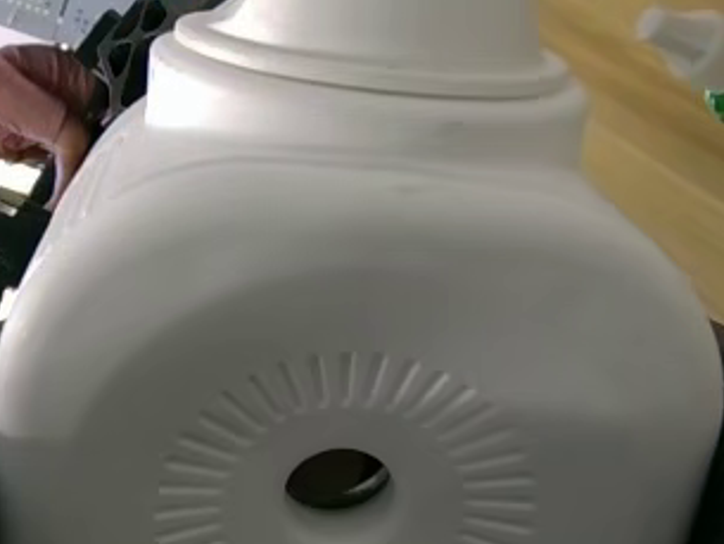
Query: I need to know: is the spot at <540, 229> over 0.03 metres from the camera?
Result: Yes.
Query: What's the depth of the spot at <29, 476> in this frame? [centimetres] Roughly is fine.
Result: 7 centimetres.
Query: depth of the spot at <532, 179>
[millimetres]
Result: 70 millimetres.
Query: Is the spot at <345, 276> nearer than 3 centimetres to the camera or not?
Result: No.
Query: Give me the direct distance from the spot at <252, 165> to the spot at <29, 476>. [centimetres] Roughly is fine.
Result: 3 centimetres.
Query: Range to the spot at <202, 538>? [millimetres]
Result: 72 millimetres.
